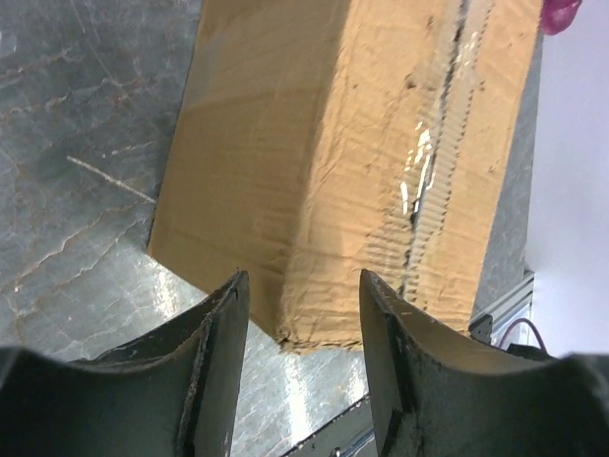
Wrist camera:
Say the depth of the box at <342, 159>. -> Around 157 mm.
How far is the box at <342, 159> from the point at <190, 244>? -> It's about 112 mm.
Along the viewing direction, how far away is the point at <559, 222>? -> Depth: 749 mm.
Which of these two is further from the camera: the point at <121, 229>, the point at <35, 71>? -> Farther: the point at <121, 229>
